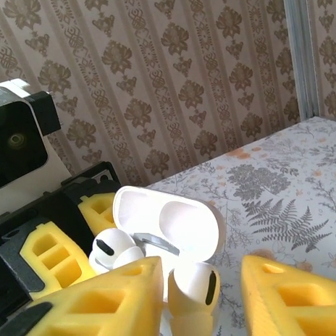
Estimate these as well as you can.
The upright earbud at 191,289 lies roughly 0.3 inches from the fingertips.
